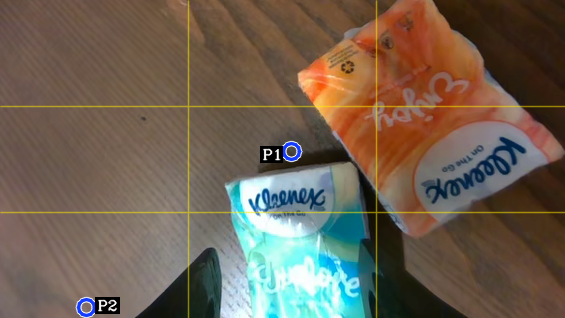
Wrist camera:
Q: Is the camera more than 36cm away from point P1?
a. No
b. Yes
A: a. No
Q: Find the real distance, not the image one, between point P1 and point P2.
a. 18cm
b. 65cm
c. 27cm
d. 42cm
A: a. 18cm
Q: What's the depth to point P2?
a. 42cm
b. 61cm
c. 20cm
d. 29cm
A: c. 20cm
